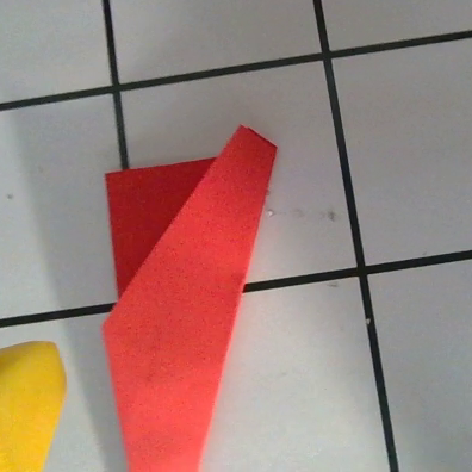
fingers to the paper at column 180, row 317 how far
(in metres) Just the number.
0.114

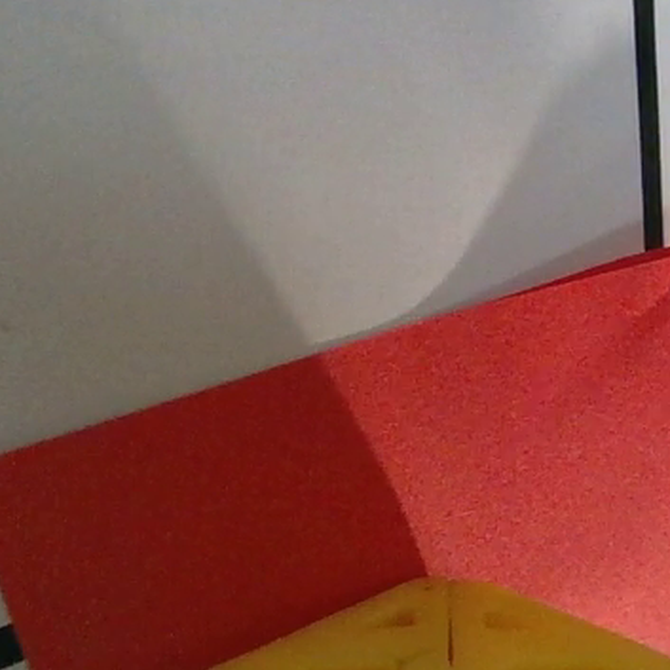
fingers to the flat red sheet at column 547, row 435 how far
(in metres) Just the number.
0.026

